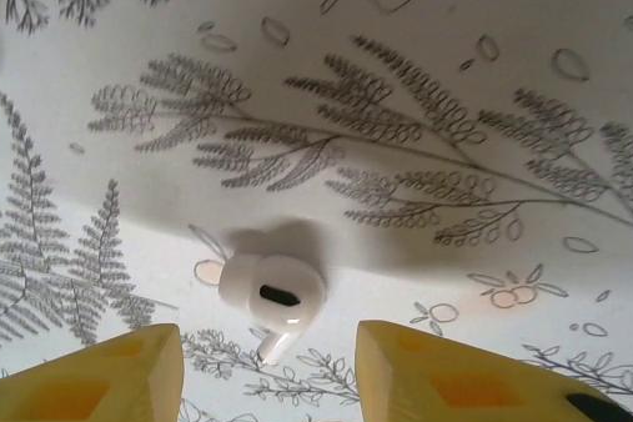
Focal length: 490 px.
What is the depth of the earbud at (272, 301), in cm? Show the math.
Physical span ≈ 2.3 cm
Edges: (226, 262), (305, 329)
Span in the image = √((305 - 226)² + (329 - 262)²) = 104 px
Depth = focal length × physical span / span in the image = 490 × 2.3 / 104 = 10.8 cm
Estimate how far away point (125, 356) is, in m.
0.077
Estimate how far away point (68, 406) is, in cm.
7.2
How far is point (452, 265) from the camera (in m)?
0.100
